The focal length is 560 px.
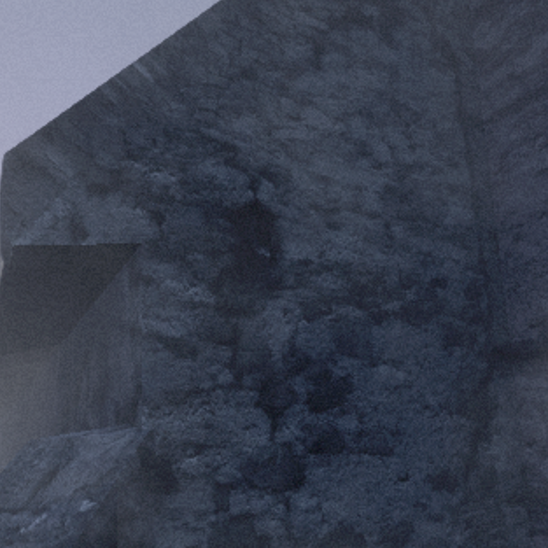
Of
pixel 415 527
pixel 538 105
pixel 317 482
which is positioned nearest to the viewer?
pixel 317 482

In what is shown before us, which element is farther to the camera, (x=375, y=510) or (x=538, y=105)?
(x=538, y=105)

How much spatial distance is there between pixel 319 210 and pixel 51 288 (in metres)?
1.48

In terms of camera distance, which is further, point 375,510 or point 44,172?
point 375,510

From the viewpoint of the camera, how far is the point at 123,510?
6.52 feet

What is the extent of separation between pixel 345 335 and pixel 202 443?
3.28 ft

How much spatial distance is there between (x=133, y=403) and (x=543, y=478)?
2.45 meters

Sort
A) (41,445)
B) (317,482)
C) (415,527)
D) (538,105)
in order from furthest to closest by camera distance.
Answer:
1. (538,105)
2. (415,527)
3. (317,482)
4. (41,445)

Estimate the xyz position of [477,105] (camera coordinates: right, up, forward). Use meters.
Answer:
(1.37, 1.10, 4.11)

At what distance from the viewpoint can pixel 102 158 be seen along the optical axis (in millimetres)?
2589

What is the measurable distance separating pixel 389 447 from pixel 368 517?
39 centimetres

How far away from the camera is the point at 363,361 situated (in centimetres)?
298

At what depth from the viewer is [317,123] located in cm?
331

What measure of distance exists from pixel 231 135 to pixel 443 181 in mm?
1483

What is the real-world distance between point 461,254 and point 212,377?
1902 millimetres

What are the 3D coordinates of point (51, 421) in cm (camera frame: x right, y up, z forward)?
(-192, -127, 460)

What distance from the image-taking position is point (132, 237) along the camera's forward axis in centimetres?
254

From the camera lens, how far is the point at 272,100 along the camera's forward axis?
3192 mm

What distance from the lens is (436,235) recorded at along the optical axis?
11.6 ft

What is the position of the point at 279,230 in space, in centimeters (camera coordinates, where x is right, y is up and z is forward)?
(2, 20, 296)

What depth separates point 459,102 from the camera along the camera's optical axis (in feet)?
13.2

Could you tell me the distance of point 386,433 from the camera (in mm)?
2915
